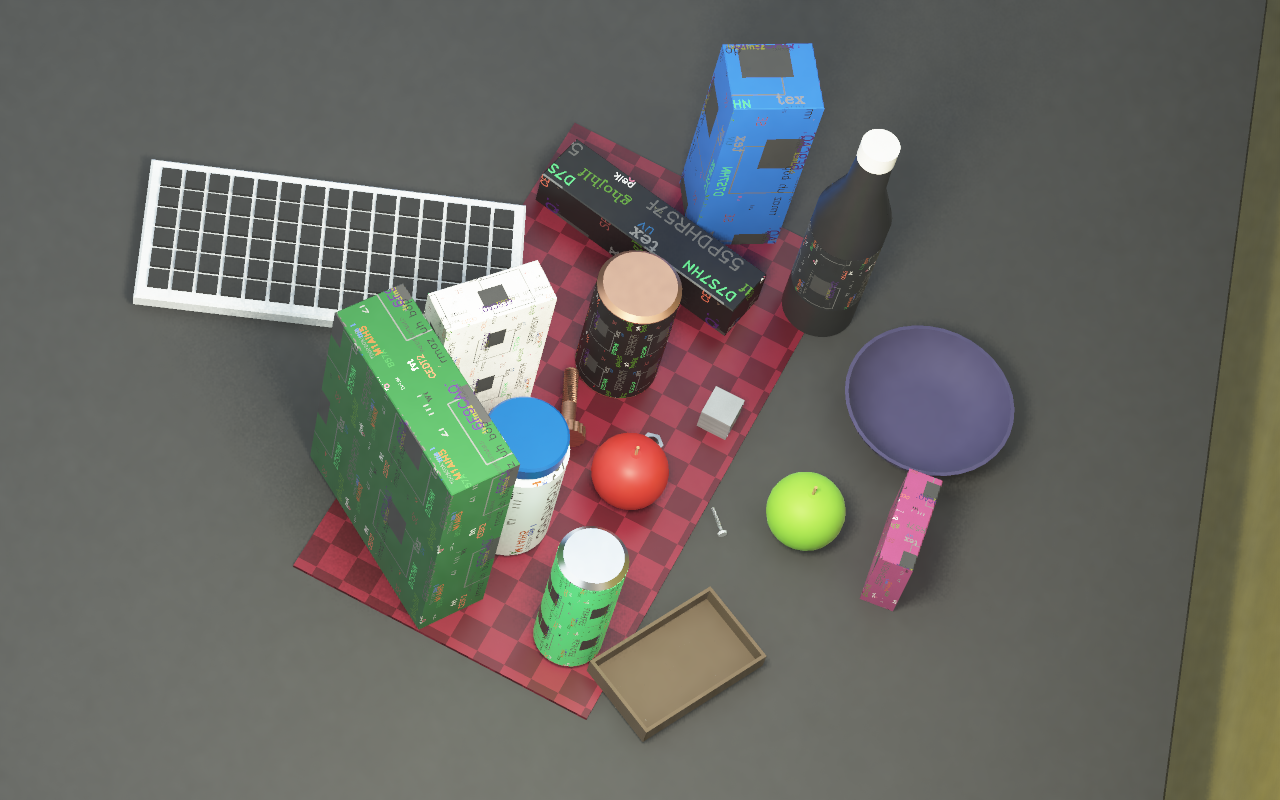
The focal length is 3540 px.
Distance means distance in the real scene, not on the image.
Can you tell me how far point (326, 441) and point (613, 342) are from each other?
0.767 feet

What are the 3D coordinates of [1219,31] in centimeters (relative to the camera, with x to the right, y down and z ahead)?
(50.4, -32.1, 307.6)

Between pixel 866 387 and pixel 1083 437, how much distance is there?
182mm

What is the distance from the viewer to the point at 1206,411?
2874mm

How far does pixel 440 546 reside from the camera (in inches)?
100.04

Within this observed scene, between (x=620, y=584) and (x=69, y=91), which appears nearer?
(x=620, y=584)

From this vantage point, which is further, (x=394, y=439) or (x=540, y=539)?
(x=540, y=539)

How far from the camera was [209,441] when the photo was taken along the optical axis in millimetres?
2710

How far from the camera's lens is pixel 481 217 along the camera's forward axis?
282.9cm

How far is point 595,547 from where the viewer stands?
2562 millimetres

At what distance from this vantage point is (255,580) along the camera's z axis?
2.66m

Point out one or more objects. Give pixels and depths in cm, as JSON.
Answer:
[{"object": "bowl", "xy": [929, 400], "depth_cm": 283.1}]

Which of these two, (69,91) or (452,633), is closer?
(452,633)

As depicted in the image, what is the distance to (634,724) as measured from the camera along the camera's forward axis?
103.75 inches

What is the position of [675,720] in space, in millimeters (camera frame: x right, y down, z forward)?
(27, 240, 2650)

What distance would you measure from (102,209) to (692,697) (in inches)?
24.13

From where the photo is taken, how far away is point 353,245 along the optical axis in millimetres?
2796

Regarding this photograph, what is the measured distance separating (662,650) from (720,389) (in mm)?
228
